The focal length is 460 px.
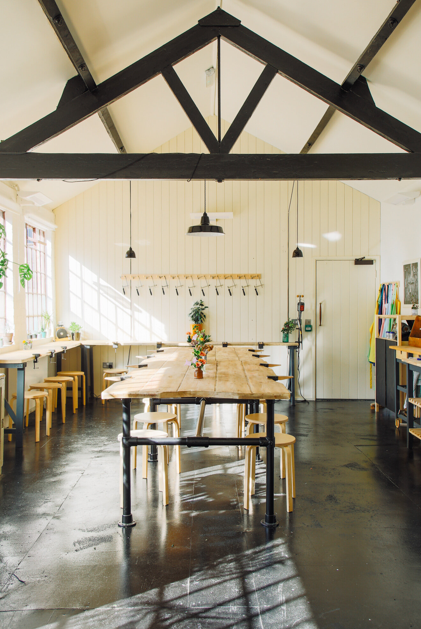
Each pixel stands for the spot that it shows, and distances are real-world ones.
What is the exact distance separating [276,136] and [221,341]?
344cm

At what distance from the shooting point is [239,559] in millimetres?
2795

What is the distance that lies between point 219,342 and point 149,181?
9.94ft

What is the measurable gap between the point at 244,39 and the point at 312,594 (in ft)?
16.4

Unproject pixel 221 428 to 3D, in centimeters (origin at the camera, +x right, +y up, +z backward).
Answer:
(14, -145, -582)

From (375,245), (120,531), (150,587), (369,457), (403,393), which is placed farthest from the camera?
(375,245)

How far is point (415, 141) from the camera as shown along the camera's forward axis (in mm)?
4572

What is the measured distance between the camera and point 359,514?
343 cm

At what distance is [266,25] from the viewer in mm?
4961

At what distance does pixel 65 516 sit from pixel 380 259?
622cm

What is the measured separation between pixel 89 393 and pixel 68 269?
2.15m

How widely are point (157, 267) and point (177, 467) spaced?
4.25 meters

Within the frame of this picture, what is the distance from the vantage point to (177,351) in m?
5.93

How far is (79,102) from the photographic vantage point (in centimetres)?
462

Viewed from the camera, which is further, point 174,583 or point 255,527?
point 255,527

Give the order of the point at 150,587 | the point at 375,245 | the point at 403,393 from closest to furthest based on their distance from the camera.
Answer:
the point at 150,587
the point at 403,393
the point at 375,245

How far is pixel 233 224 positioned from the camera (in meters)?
7.83

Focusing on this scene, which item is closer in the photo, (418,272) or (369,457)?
(369,457)

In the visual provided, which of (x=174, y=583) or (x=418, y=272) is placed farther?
(x=418, y=272)

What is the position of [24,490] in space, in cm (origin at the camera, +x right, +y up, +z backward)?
(-155, -147, -383)

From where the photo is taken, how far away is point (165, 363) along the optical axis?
15.5ft

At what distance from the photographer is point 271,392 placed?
3.12 meters

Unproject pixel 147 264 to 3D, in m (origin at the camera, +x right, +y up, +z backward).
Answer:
(-1.08, 0.85, -7.85)
